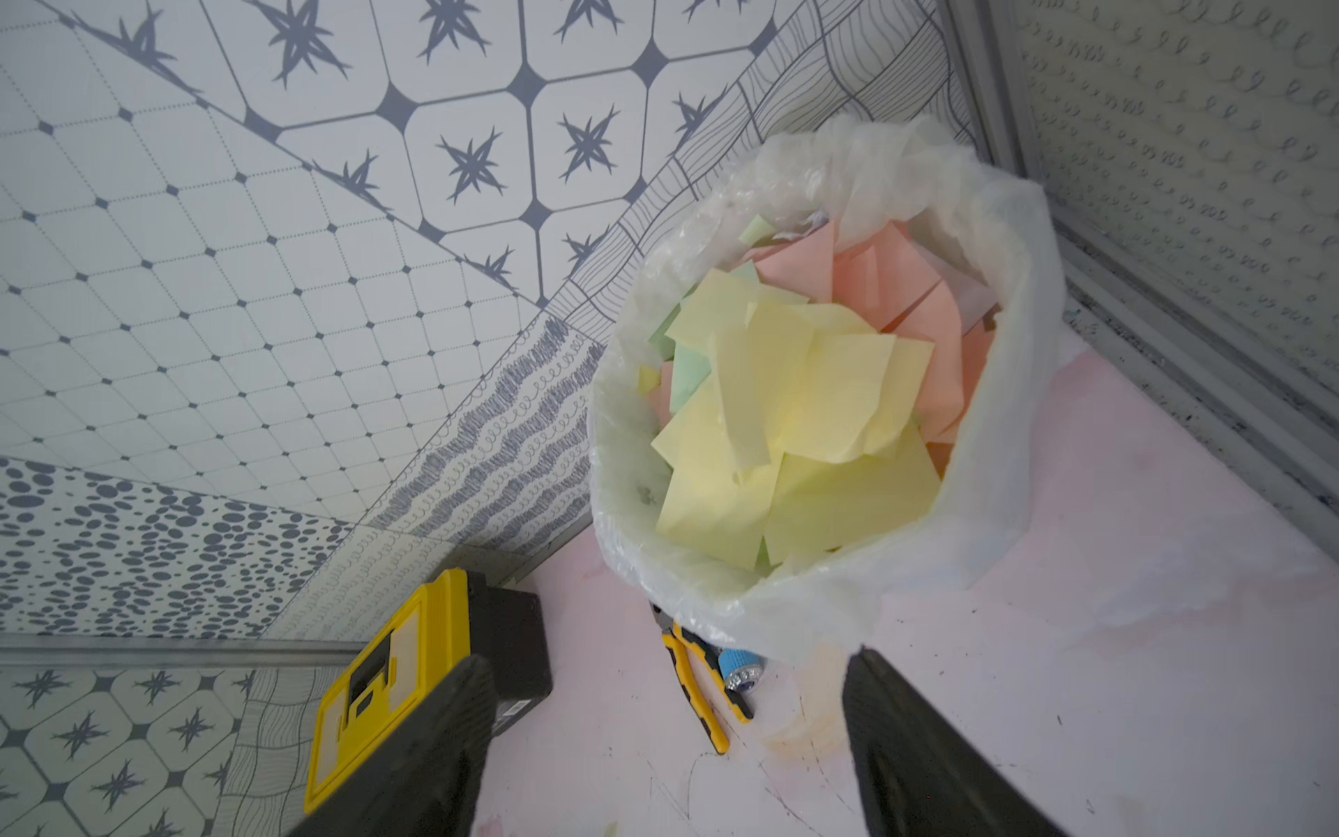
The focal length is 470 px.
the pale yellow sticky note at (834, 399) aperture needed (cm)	3
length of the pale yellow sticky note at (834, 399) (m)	0.05
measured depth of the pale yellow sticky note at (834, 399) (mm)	191
